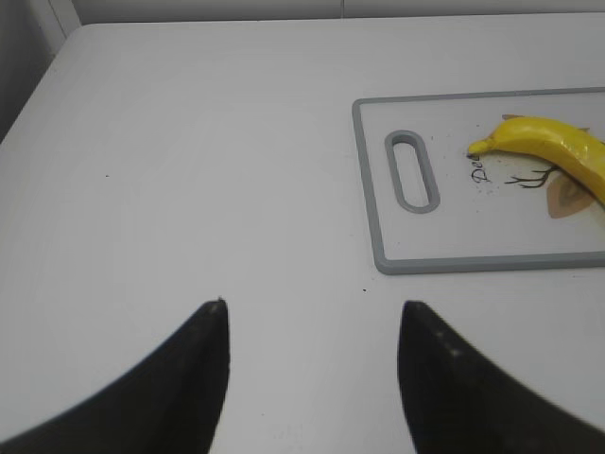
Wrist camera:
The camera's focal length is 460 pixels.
Input: How wide is the grey slot handle, so I know how far to open the claw, in cm?
Output: 4.1 centimetres.
Input: need distance the banana at (553,141) to the cutting board at (448,212)
I need it in cm.
Output: 12.2 centimetres.
Input: Report the depth value at the cutting board. I need it in cm.
Output: 42.2 centimetres.
